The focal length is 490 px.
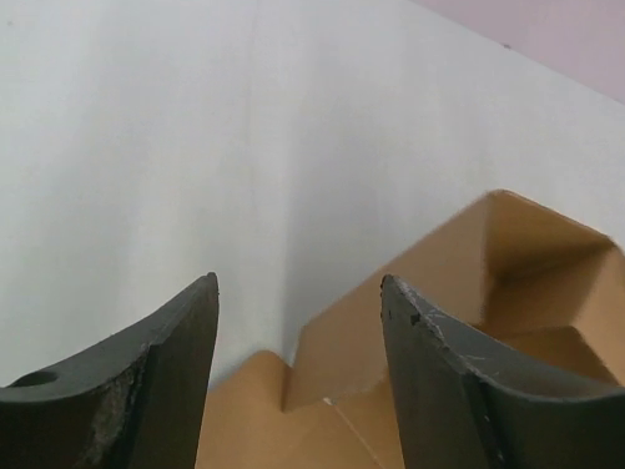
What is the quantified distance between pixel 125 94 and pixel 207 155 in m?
0.07

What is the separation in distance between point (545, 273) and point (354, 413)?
16.1cm

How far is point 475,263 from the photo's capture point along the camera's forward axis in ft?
0.58

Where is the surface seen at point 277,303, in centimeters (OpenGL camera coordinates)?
(-2.4, -4.7, -33.3)

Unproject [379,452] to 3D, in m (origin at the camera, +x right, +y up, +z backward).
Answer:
(0.044, -0.142, -0.318)

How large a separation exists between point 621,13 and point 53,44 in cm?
62.0

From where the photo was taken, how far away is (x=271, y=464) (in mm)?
284

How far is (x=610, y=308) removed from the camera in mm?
190

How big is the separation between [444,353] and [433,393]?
1.1 centimetres

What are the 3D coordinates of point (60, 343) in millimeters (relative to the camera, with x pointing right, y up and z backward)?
(-138, -60, -264)

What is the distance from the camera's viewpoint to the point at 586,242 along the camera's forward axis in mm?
209

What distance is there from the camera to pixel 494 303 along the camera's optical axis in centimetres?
22.4

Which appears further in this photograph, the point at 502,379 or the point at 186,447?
the point at 186,447

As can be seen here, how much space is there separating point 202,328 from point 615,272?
17.0cm

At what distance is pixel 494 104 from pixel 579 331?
1.439 feet

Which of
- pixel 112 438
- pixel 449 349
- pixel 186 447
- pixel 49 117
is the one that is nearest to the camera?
pixel 112 438

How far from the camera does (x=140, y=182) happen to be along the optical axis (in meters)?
0.33

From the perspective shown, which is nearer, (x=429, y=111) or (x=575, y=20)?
(x=429, y=111)

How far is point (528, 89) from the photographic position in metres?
0.61

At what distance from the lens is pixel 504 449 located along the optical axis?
62 mm

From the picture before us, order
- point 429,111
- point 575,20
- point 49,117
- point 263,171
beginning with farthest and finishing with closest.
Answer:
point 575,20, point 429,111, point 263,171, point 49,117

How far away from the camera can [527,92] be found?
0.60 m

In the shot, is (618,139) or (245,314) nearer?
(245,314)
